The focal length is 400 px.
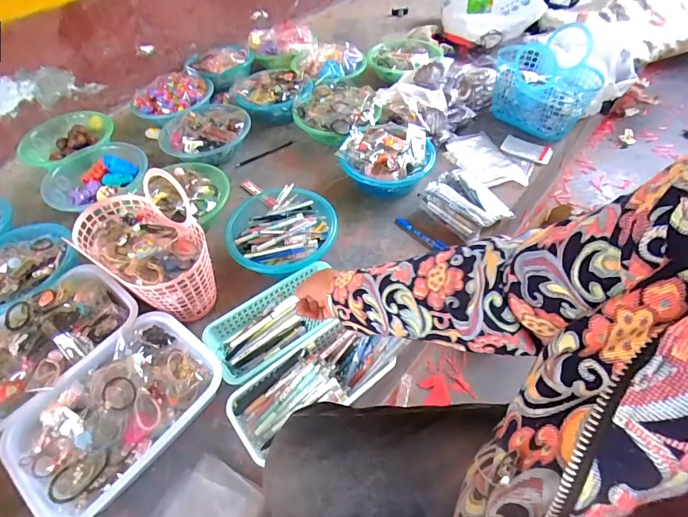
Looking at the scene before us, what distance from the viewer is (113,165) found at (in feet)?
3.391

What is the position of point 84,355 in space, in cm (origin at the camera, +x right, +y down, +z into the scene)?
(-43.4, 16.2, 67.0)

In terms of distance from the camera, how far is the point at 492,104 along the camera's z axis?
3.867 feet

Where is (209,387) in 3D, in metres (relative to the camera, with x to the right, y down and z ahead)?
(-0.216, 0.206, 0.642)

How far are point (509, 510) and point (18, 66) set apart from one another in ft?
4.933

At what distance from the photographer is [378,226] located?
905mm

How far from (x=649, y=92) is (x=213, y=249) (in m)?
1.725

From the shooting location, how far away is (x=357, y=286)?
502 millimetres

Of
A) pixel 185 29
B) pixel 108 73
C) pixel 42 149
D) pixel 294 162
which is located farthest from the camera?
pixel 185 29

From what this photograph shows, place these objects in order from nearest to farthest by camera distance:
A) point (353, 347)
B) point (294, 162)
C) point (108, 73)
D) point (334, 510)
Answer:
point (334, 510) < point (353, 347) < point (294, 162) < point (108, 73)

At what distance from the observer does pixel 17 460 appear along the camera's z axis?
0.568m

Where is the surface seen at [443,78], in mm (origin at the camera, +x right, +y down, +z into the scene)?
(280, -508, 1124)

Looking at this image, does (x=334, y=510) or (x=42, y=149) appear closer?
(x=334, y=510)

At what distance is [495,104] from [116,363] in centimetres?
115.7

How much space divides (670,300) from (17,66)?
151.8 cm

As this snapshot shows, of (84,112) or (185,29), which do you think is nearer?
(84,112)

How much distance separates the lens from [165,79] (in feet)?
4.042

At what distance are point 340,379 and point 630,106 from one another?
1.574 meters

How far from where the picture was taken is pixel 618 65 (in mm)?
1103

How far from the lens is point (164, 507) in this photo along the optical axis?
1.902 feet

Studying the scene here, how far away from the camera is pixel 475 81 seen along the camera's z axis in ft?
3.842

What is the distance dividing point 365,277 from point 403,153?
53.5 centimetres

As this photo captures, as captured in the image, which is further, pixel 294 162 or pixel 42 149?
pixel 42 149
